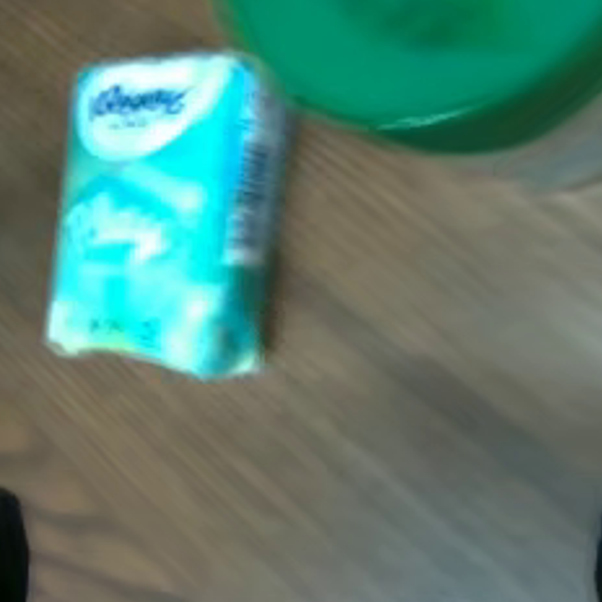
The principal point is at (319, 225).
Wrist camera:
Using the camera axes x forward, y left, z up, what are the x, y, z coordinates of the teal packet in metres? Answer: (0.194, 0.032, 0.024)
